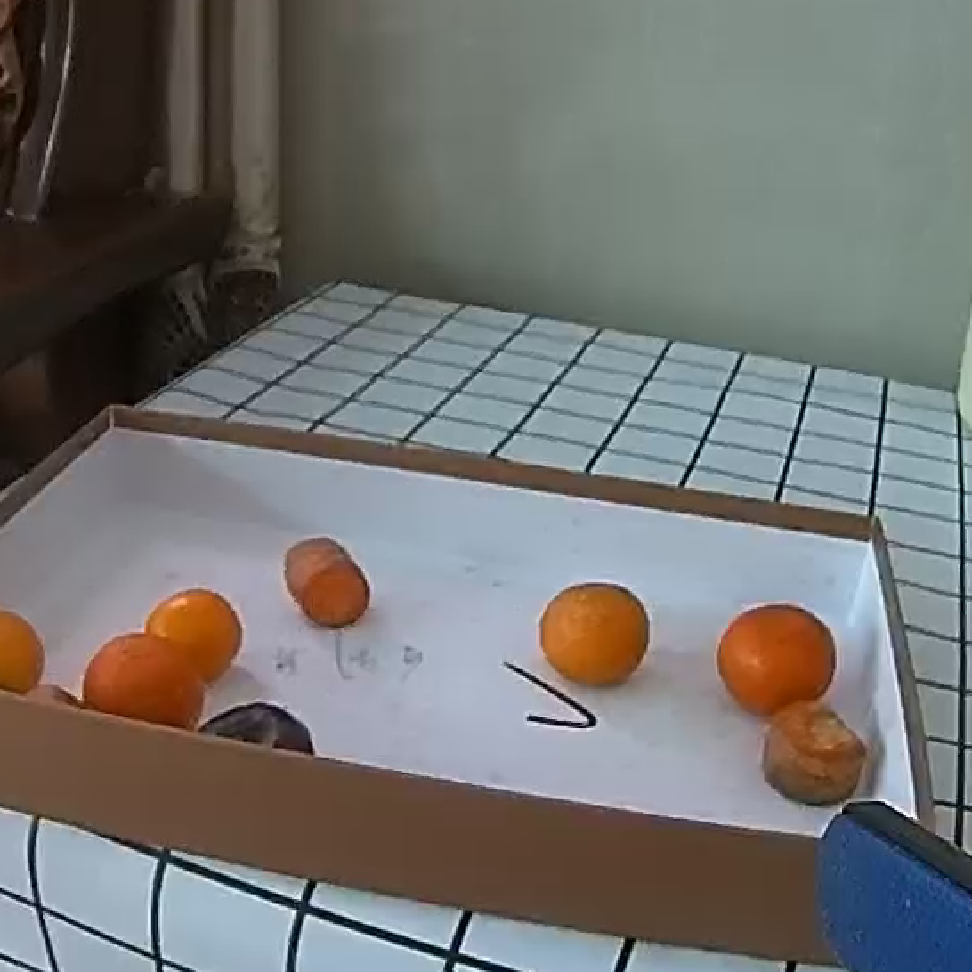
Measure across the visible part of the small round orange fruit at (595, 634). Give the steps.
Real size: about 3.9 cm
Endpoints: (540, 634), (648, 634)
Size in the image = 648 - 540 = 108 px
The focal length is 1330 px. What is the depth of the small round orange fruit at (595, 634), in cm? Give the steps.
Distance from the camera = focal length * real size / size in the image = 1330 * 3.9 / 108 = 48.0 cm
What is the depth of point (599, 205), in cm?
86.0
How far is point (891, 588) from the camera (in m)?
0.460
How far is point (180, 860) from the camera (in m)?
0.387
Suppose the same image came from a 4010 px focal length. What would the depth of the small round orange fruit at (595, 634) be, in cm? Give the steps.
Distance from the camera = focal length * real size / size in the image = 4010 * 3.9 / 108 = 144.8 cm
